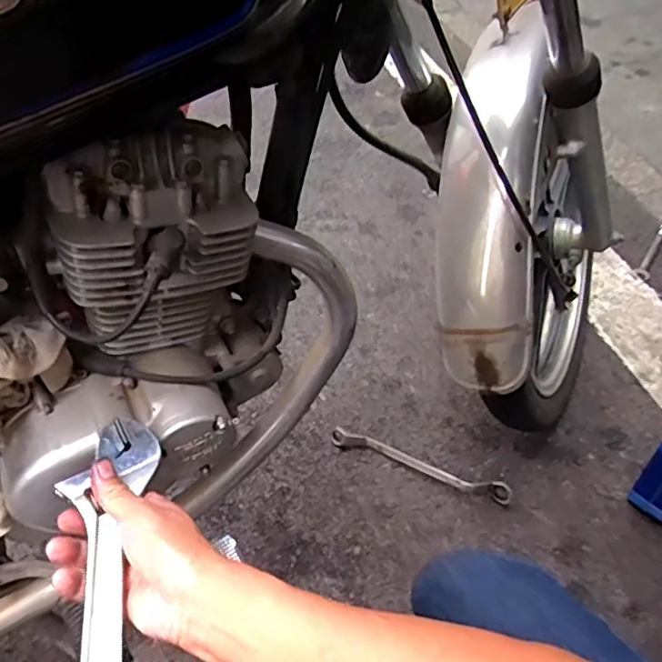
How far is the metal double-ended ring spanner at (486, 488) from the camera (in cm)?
98.0
